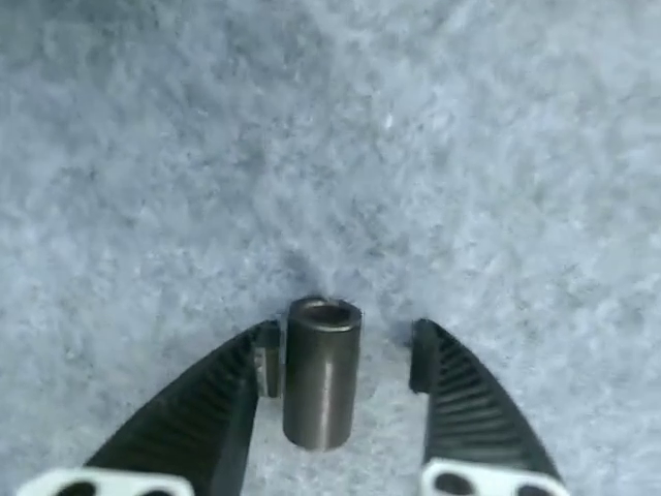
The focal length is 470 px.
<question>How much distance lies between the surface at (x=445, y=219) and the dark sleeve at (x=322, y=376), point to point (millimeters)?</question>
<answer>48 mm.</answer>
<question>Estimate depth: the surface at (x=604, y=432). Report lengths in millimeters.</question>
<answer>141 mm.</answer>
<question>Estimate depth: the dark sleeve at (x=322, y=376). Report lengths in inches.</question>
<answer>4.2 in.</answer>
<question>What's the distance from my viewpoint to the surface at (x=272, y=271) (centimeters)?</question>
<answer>11.5 cm.</answer>
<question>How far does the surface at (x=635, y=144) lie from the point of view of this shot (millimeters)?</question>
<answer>115 mm.</answer>
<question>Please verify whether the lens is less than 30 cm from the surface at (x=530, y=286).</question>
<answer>Yes.</answer>
